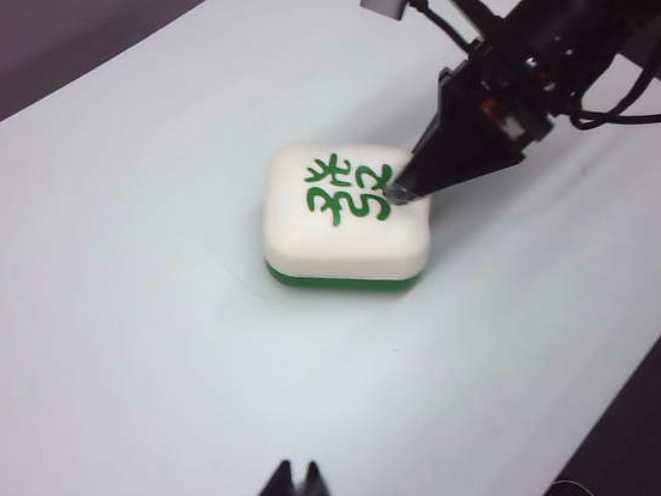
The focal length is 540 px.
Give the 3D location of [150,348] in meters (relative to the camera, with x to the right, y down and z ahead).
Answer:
(-0.109, 0.060, 0.331)

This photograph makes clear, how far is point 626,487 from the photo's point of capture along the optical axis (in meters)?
0.940

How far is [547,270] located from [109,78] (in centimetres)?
35.6

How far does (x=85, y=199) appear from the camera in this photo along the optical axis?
1.247 ft

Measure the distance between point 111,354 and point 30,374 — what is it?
0.150ft

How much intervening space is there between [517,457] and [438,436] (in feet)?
0.152

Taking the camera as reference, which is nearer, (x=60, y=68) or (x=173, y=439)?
(x=173, y=439)

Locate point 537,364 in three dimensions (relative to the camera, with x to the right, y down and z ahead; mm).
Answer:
(129, 73, 333)

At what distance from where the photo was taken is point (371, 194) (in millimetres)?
321

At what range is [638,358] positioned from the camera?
1.109 ft

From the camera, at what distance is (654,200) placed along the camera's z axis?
397 mm

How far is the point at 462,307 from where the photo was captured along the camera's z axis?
0.350 meters

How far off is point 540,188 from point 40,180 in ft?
1.165

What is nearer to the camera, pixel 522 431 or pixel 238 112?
pixel 522 431

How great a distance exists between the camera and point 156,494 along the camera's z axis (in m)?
0.293

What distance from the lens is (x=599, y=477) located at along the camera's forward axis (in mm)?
946

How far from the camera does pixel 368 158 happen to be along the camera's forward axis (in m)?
0.335

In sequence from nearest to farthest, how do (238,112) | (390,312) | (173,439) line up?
1. (173,439)
2. (390,312)
3. (238,112)

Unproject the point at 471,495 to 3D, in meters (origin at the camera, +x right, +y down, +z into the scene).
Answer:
(0.078, 0.137, 0.296)

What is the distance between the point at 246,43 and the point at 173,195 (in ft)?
0.508

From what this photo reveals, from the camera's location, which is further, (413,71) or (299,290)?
(413,71)

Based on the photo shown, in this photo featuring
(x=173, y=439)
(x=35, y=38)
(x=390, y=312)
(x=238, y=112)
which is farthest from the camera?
(x=35, y=38)
